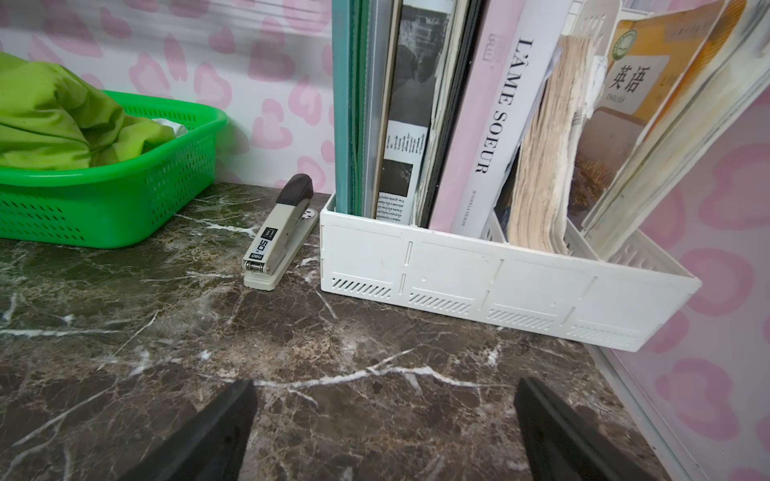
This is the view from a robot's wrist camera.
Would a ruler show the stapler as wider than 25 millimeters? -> Yes.
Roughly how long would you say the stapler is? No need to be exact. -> ~143 millimeters.
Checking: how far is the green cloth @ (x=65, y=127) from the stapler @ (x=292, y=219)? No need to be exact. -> ~192 millimeters.
